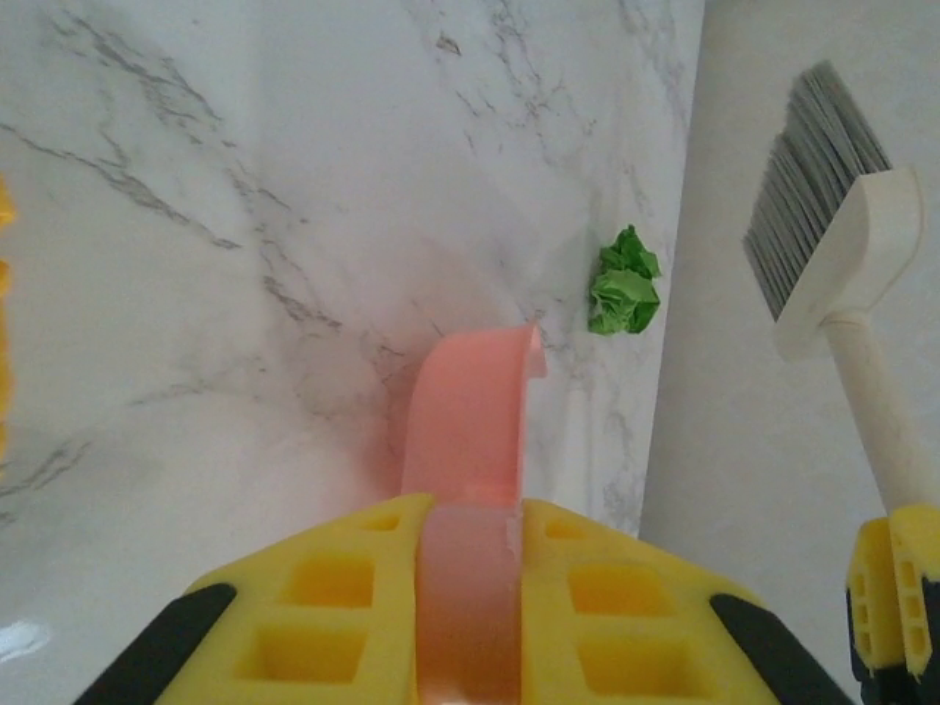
Operator: If a wiper moved rightward across the whole photo, which would it pass later, the pink dustpan at (475, 613) or the green wad at (624, 301)?
Robot: the green wad
Operator: Seen from the camera, which direction should I sweep my arm to get from the pink dustpan at (475, 613) over to the green wad at (624, 301): right or left?
Robot: right
Operator: Rotating the picture 90 degrees counterclockwise, which would sit farther right, the green wad at (624, 301) or the pink dustpan at (475, 613)?
Robot: the pink dustpan
Operator: For a loop over y counting up from 0 in top-left-origin pixel coordinates, which is reached first, the green wad at (624, 301) or the pink dustpan at (475, 613)?
Robot: the green wad
